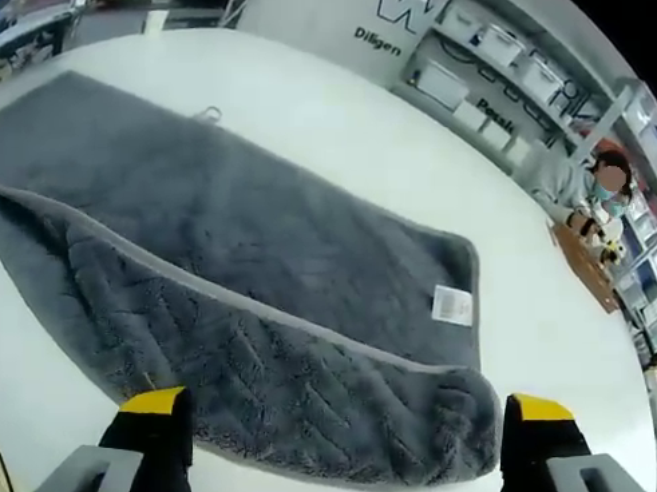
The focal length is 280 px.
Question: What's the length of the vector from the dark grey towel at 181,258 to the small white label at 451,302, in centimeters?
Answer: Somewhere around 22 cm.

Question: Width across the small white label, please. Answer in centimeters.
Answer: It's about 3 cm across.

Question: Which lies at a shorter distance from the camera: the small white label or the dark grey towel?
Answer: The dark grey towel is closer.

